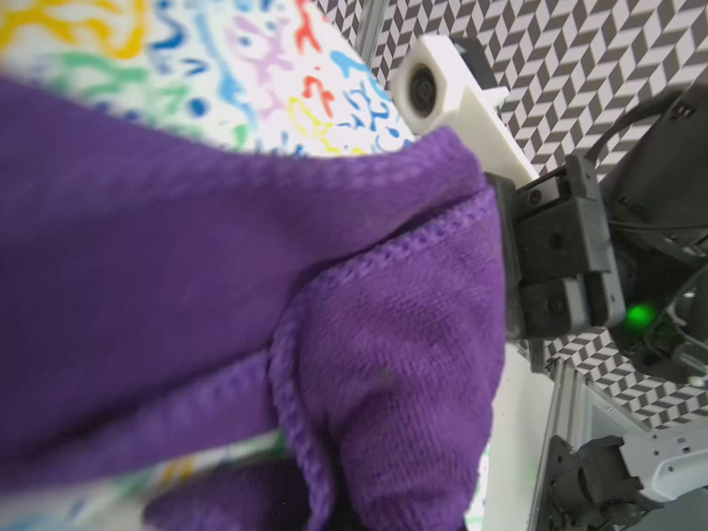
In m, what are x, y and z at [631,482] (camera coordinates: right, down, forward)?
(0.321, 0.236, 0.321)

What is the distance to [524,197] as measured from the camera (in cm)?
11.8

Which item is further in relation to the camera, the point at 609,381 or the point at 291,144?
the point at 609,381

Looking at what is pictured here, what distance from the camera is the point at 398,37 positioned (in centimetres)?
61.3

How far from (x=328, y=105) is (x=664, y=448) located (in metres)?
0.476

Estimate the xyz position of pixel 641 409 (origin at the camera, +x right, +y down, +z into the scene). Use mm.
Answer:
(615, 288, 595)

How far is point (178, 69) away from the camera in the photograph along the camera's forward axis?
2.23 inches

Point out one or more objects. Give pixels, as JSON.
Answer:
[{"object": "cloth", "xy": [256, 275]}]

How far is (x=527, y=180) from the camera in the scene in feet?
0.417

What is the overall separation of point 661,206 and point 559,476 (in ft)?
1.466

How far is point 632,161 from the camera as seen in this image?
0.143 m

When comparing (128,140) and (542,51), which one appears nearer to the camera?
(128,140)

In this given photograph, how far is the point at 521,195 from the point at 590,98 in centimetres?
52.7

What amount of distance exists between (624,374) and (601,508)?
1.183ft

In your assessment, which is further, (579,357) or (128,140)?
(579,357)

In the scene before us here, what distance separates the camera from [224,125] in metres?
0.057

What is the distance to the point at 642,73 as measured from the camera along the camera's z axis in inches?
16.73

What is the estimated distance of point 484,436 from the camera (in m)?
0.073
